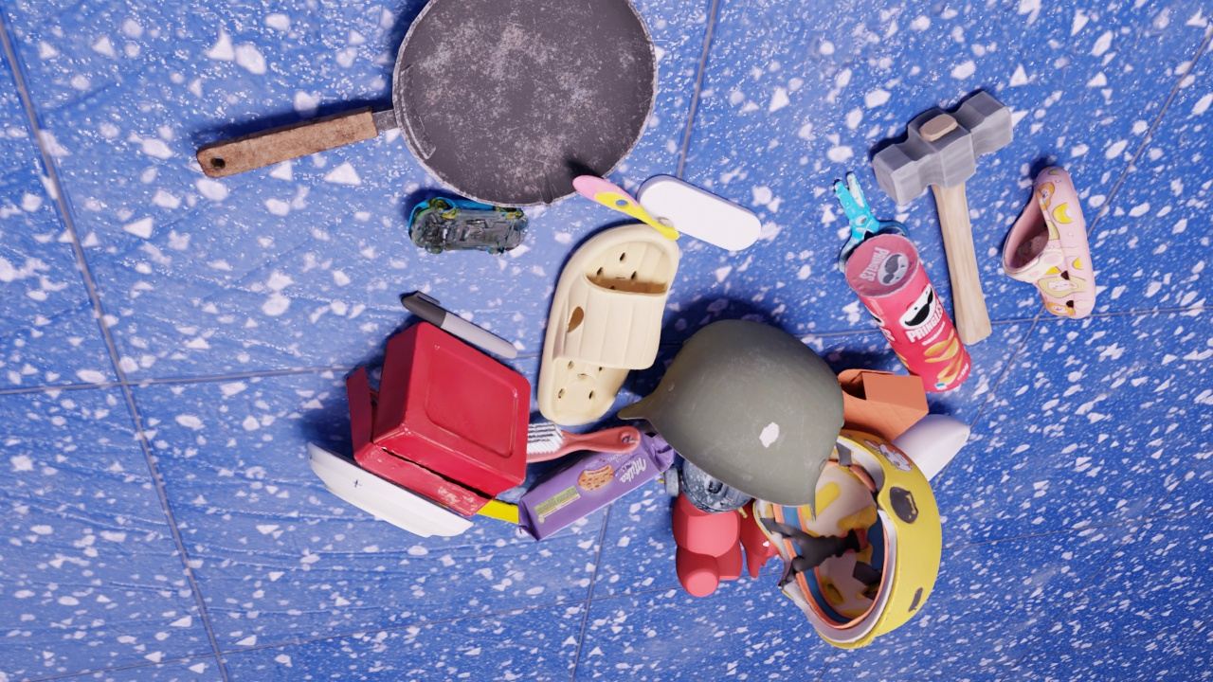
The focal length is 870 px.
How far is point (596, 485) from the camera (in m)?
0.950
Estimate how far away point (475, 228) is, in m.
0.731
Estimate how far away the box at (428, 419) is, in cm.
83.8
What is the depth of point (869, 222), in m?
0.860
